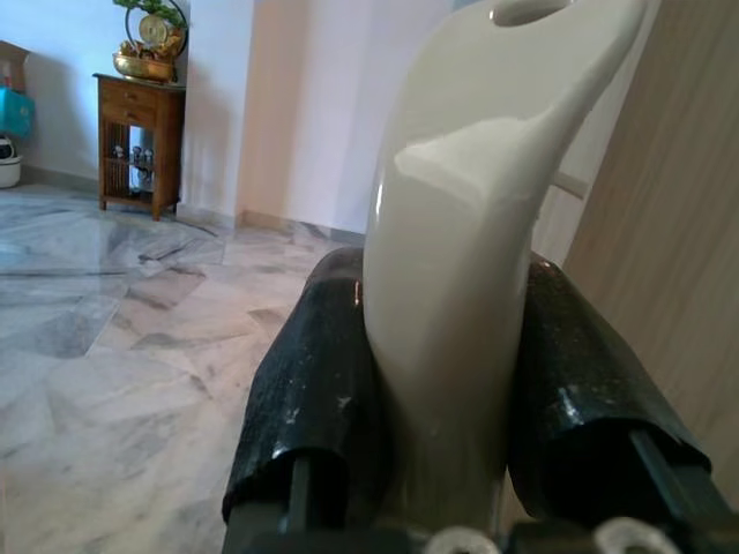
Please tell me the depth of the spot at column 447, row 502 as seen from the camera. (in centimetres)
The camera is separated from the spot at column 447, row 502 by 6.6cm.

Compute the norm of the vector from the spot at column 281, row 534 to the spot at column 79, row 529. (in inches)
The distance from the spot at column 281, row 534 to the spot at column 79, row 529 is 39.7in.

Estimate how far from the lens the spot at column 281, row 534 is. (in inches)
Measured from the camera, the spot at column 281, row 534 is 2.9in away.

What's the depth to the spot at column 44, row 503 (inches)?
The distance between the lens and the spot at column 44, row 503 is 34.1in.

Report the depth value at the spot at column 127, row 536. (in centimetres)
From where the picture was taken, the spot at column 127, row 536 is about 84.1cm away.

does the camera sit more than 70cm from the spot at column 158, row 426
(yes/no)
Yes

